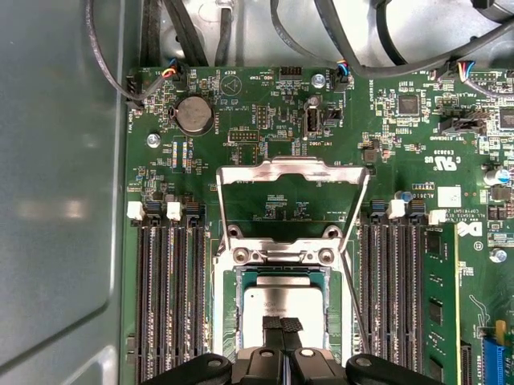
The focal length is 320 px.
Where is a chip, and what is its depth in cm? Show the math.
Location: (407, 102)
Edges: (398, 105), (418, 105)
Size in the image = 418 - 398 = 20 px
Actual size ≈ 1.1 cm
Distance = focal length * actual size / size in the image = 320 * 1.1 / 20 = 17.6 cm
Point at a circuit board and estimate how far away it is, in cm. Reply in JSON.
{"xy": [430, 244], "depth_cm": 16.4}
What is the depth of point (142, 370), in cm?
17.3
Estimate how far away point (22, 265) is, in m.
0.107
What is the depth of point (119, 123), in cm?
17.8
